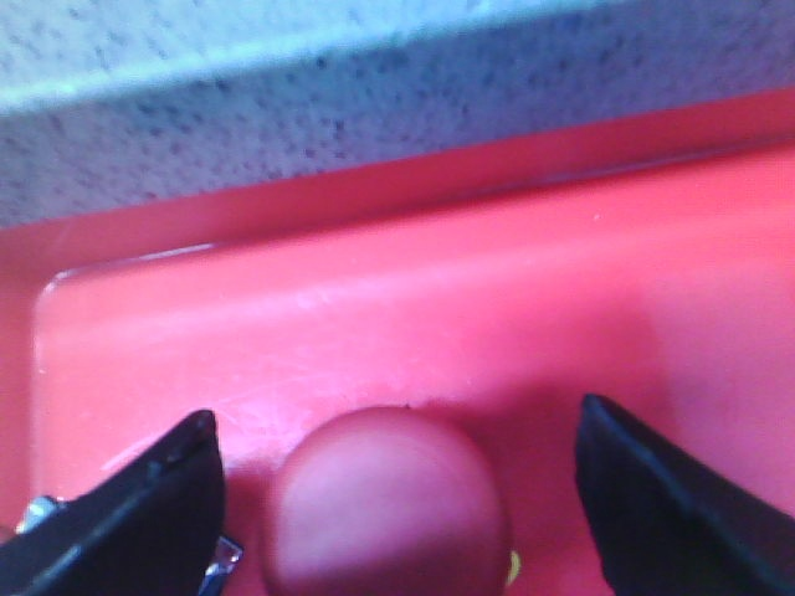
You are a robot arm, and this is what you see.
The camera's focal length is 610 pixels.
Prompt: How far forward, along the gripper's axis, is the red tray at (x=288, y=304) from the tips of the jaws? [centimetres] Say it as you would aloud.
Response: seven centimetres

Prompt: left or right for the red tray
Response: left

